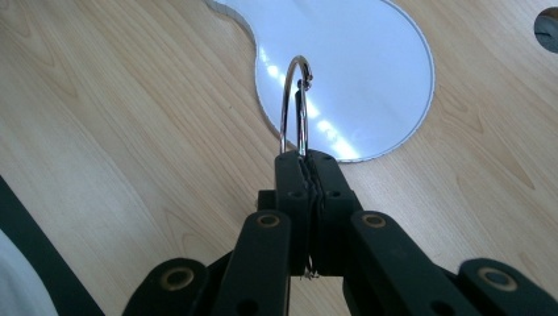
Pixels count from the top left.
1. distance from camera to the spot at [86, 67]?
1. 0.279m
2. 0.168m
1
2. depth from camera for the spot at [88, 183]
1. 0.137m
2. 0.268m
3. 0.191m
2
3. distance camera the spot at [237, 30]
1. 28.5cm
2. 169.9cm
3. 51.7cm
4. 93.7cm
1
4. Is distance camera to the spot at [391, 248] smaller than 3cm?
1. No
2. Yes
1
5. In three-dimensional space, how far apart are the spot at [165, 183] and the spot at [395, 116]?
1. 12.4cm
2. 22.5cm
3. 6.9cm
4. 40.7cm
2
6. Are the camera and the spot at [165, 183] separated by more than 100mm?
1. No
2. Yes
2
